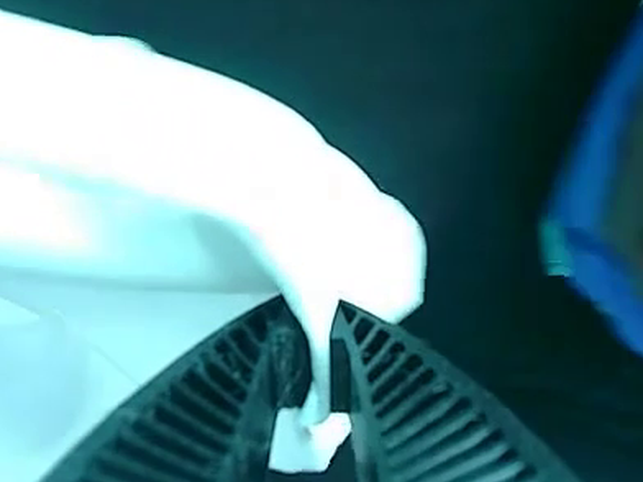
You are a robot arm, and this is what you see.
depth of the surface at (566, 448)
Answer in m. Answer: About 0.24 m.
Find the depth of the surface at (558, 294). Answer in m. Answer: It's roughly 0.24 m from the lens.
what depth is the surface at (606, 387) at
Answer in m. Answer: I'd say 0.25 m.
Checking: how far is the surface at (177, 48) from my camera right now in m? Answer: Depth: 0.23 m.
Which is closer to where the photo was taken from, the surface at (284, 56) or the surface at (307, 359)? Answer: the surface at (307, 359)
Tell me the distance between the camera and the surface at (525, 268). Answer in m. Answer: Roughly 0.24 m.
